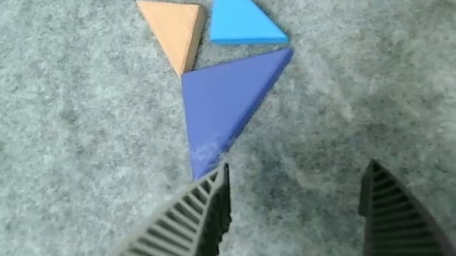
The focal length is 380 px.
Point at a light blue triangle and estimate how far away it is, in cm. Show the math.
Pixel: (240, 22)
Opposite edges: (214, 43), (255, 3)
Apparent span = √((255 − 214)² + (43 − 3)²) = 57 px
True span ≈ 2.1 cm
Depth = focal length × true span / apparent span = 380 × 2.1 / 57 = 14.0 cm
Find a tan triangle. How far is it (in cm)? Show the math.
Pixel: (177, 22)
Opposite edges: (157, 39), (204, 12)
Apparent span = √((204 − 157)² + (39 − 12)²) = 54 px
True span ≈ 2.2 cm
Depth = focal length × true span / apparent span = 380 × 2.2 / 54 = 15.5 cm
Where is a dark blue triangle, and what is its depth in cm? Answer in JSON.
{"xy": [223, 93], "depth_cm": 13.6}
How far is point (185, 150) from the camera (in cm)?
14.6
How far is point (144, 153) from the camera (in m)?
0.149
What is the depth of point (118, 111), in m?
0.156
